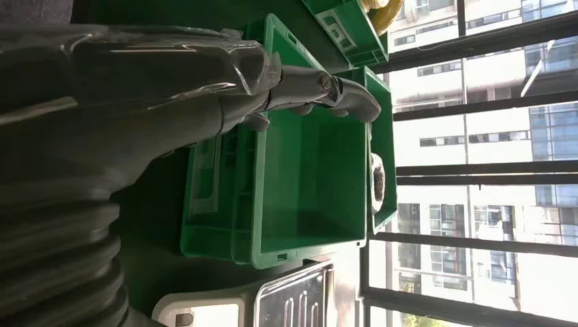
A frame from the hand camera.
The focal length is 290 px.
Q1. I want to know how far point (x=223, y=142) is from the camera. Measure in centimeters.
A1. 36.5cm

